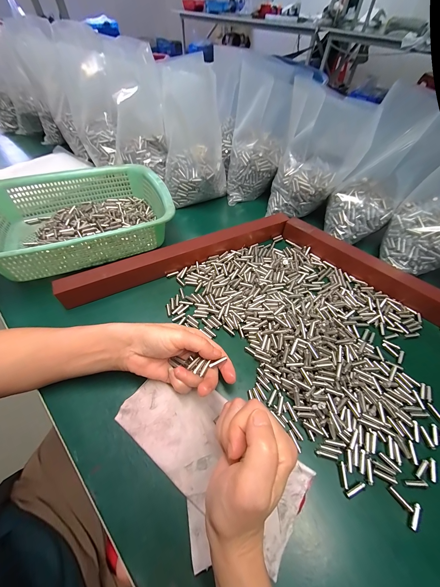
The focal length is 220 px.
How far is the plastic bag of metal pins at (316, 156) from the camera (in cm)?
40.6
